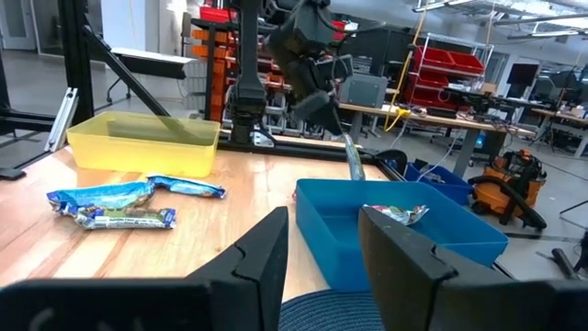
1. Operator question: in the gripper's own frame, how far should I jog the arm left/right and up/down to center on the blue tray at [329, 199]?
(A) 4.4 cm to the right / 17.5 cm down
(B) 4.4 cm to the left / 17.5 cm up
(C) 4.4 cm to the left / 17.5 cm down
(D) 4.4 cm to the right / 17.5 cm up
A
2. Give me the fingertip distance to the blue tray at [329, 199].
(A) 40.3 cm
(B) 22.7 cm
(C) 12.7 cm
A
